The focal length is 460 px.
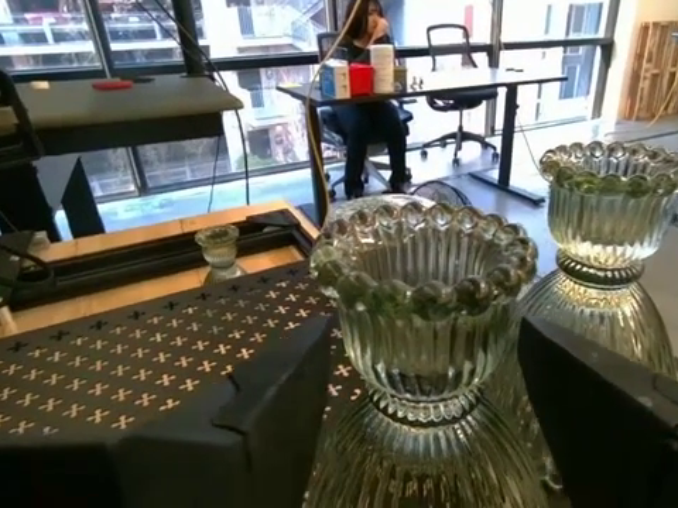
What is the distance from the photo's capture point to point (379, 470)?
0.108m

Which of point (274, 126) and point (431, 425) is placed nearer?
point (431, 425)

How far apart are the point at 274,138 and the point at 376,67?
146.7 centimetres

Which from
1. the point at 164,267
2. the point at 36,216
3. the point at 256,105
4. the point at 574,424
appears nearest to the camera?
the point at 574,424

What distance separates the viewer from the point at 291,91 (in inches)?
97.47

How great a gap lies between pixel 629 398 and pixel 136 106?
91.7cm

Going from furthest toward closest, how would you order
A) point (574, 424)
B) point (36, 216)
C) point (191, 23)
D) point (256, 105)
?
1. point (256, 105)
2. point (191, 23)
3. point (36, 216)
4. point (574, 424)

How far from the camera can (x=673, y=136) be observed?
3.947 m

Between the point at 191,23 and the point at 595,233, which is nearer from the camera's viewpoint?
the point at 595,233

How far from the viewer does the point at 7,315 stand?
1.648 ft

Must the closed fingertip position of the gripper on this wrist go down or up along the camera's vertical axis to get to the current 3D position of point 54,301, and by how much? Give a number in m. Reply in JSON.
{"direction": "down", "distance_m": 0.033}

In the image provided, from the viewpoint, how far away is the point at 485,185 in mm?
3191

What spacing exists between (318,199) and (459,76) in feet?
3.871

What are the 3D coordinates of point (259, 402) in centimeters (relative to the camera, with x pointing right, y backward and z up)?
(-1.1, -6.6, -2.1)

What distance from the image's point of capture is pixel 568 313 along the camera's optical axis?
12.6 cm

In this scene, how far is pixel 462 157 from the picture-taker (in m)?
3.660

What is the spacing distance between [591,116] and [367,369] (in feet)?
18.099

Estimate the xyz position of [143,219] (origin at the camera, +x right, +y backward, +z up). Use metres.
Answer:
(-1.210, -3.007, 0.215)

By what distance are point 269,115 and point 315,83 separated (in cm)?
117.6

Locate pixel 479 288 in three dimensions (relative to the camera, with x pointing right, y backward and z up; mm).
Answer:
(28, -89, -7)

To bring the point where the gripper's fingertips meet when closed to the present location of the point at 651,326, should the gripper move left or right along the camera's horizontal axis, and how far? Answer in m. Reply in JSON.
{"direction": "right", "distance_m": 0.068}

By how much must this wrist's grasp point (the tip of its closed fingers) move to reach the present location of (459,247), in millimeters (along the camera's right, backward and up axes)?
(9, -13, 21)

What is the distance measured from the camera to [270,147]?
11.613 ft

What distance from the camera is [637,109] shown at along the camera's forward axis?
470.8 centimetres

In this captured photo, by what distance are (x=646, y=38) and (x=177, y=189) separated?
482.2 centimetres

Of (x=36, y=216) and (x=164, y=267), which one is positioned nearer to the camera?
(x=164, y=267)

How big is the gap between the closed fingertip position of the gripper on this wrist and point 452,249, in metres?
0.025
